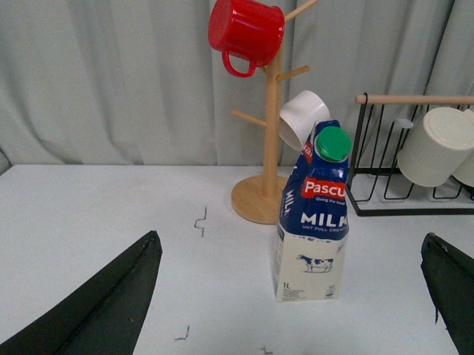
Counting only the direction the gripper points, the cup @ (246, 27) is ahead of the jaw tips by 12.1 inches.
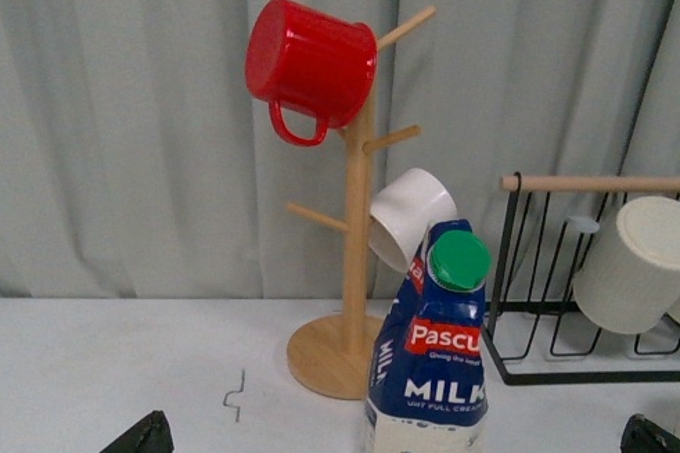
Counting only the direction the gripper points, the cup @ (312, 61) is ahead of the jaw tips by 12.1 inches.
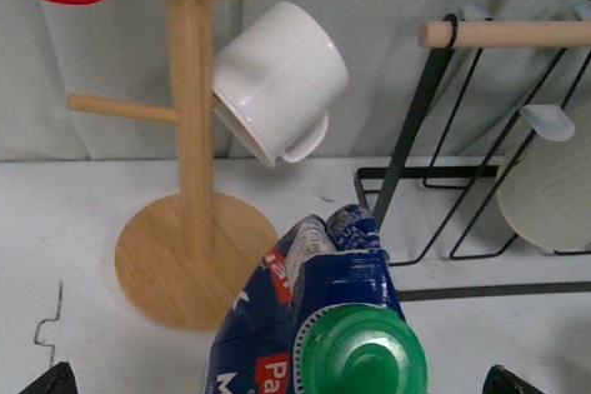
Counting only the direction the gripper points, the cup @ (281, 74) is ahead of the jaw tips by 8.0 inches.
